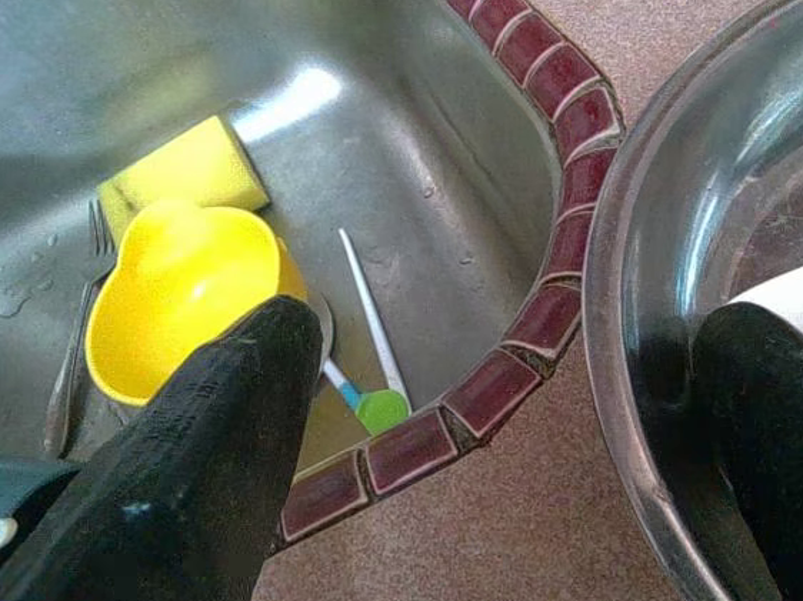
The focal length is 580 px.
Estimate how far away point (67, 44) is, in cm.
31.0
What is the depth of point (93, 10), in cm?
30.2
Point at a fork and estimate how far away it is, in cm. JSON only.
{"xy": [103, 251], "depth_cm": 36.9}
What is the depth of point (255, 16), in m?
0.34
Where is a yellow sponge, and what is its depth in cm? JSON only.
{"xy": [202, 167], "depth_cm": 35.7}
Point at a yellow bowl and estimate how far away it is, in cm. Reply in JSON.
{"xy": [195, 267], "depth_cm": 28.9}
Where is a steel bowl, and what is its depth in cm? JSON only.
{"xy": [766, 163], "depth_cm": 12.4}
